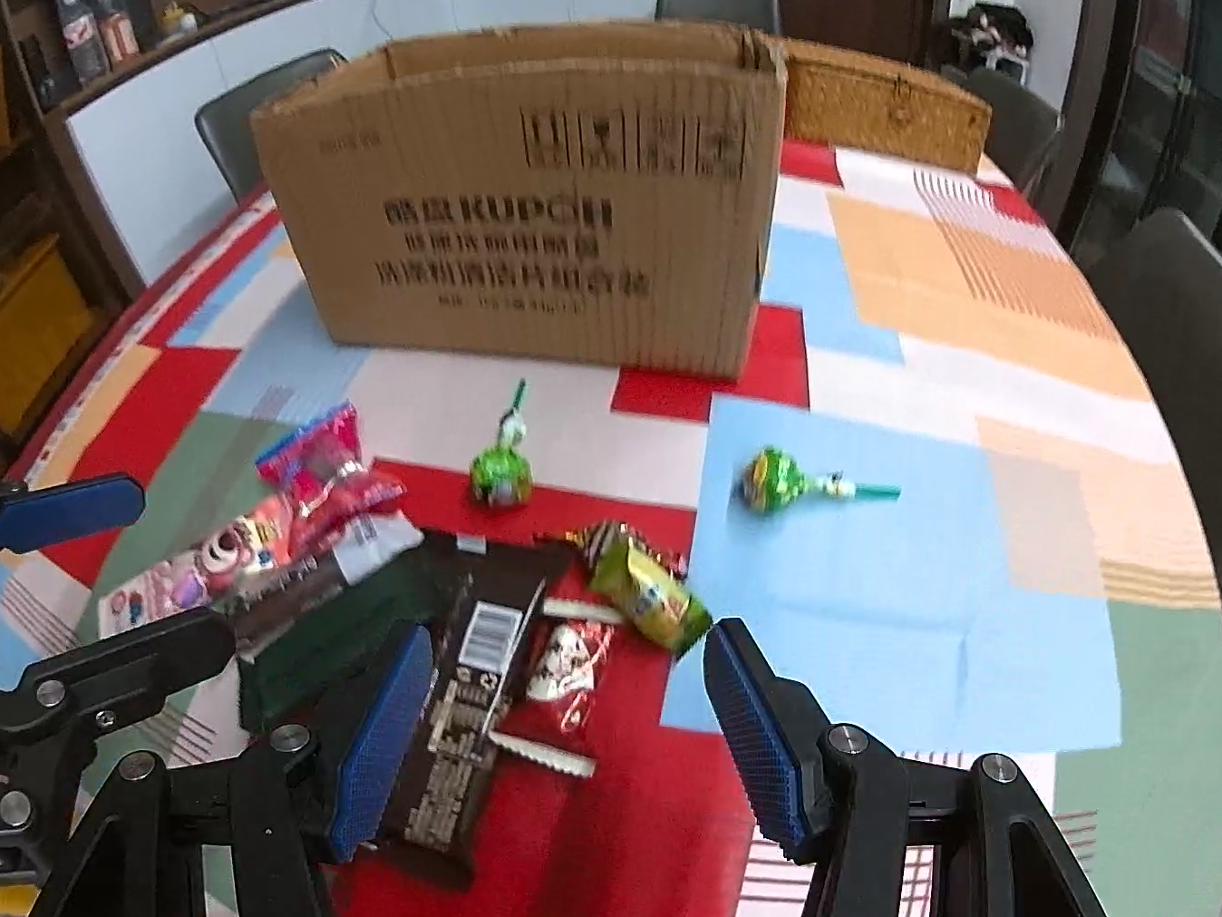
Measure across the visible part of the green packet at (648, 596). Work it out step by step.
Real size ≈ 2.1 cm
Edge pixels: (628, 618), (670, 574)
Apparent size = √((670 − 628)² + (618 − 574)²) = 61 px
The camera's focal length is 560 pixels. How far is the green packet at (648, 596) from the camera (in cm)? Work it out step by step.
Depth = focal length × real size ÷ apparent size = 560 × 2.1 ÷ 61 = 19.3 cm
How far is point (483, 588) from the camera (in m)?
0.196
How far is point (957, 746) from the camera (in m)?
0.153
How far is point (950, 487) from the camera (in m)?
0.219
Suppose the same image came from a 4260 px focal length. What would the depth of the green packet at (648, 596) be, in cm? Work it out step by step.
Depth = focal length × real size ÷ apparent size = 4260 × 2.1 ÷ 61 = 146.7 cm
